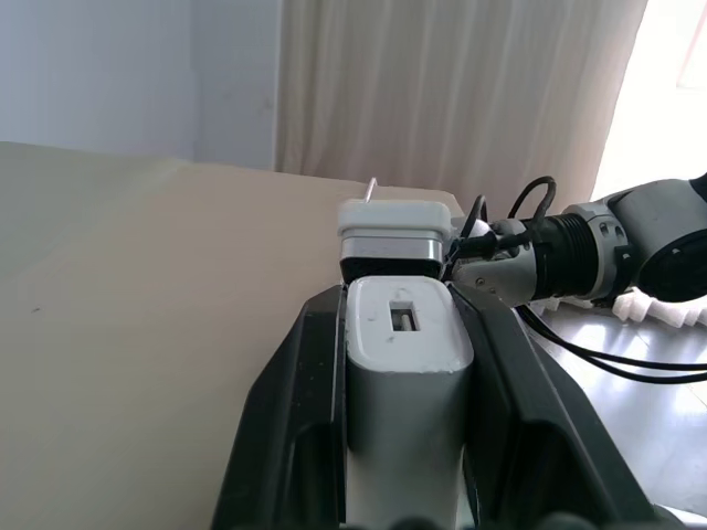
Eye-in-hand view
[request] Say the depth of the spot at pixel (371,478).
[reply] 3.0 inches.
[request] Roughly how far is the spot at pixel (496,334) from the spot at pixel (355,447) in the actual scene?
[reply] 1.2 inches.
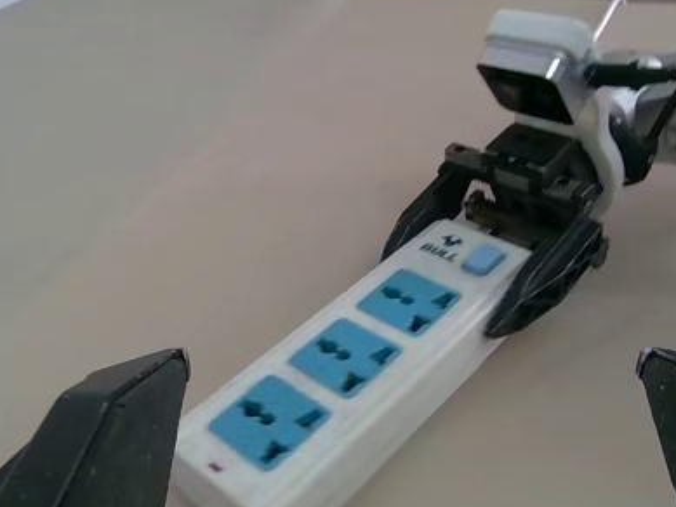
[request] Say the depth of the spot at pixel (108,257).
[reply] 16.0 inches.
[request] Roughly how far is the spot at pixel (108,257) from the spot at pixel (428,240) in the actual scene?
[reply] 7.6 inches.
